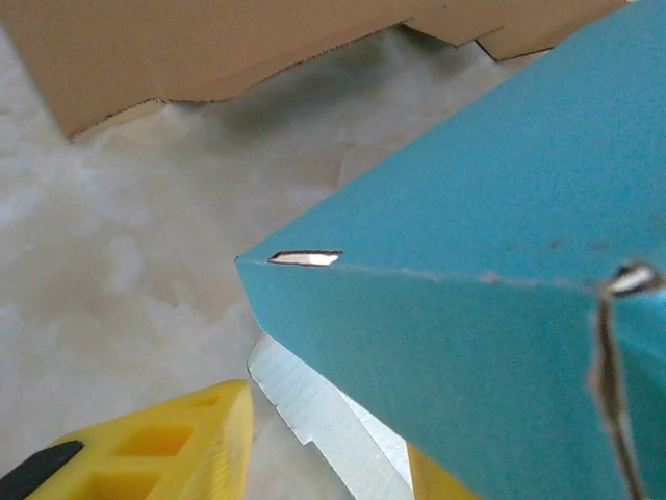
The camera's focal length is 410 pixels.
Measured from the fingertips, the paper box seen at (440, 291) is 2 in away.
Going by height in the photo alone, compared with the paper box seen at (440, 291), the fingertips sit lower.
